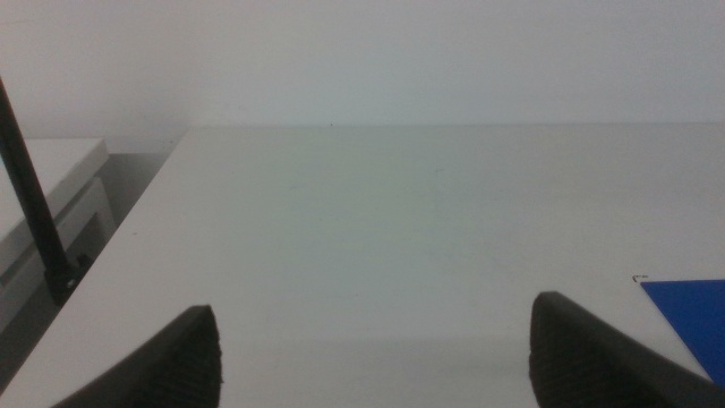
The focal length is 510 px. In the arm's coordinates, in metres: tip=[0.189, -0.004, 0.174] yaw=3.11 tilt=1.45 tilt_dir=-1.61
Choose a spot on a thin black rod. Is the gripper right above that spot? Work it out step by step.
Thin black rod: pixel (32, 198)
Where the gripper would land: below the image
Error right in the image ≈ -0.255 m
Error up in the image ≈ 0.262 m
Image right, in the arm's axes = (cos(yaw), sin(yaw)) = (cos(3.11), sin(3.11)) = (-1.000, 0.032)
Image up, in the arm's axes = (-sin(yaw), cos(yaw)) = (-0.032, -1.000)
Move = error right · image right + error up · image up = -0.255 · (-1.000, 0.032) + 0.262 · (-0.032, -1.000) = (0.247, -0.270) m
Target = tip + move = (0.189, -0.004) + (0.247, -0.270) = (0.436, -0.274) m
Length of the move = √(0.247² + (-0.270)²) = 0.366 m
Lined up (within 0.02 m)? 0.366 ≥ 0.02, so no
